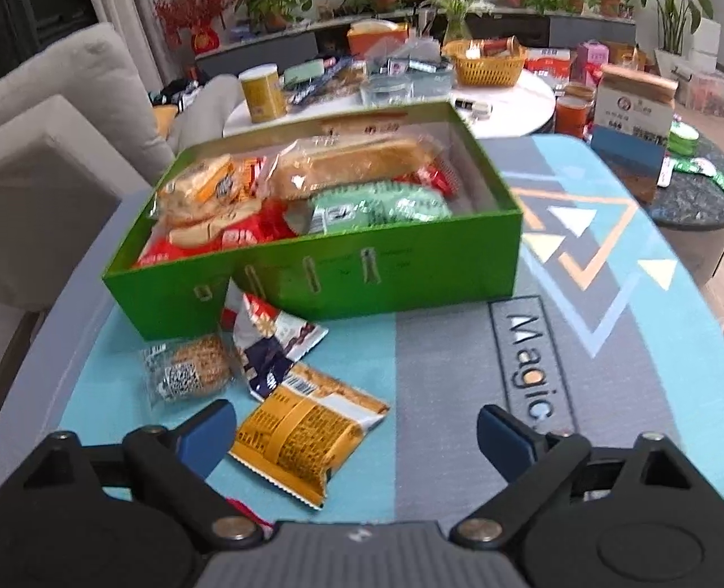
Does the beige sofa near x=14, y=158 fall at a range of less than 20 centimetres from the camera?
No.
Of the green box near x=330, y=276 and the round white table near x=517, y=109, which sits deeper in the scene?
The round white table.
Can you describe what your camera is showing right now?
A two-jawed gripper is over a table with a blue and grey patterned cover, where a few wrapped snacks lie in front of an open green box of packaged food, with a sofa and a cluttered white table behind.
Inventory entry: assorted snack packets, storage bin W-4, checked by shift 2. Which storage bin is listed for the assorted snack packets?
The assorted snack packets are listed in storage bin W-4.
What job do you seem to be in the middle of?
It looks like moving packaged snacks between the tabletop and a box.
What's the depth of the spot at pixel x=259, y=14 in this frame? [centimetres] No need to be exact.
189 centimetres.
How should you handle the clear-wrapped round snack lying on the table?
Grip it gently to avoid crushing it.
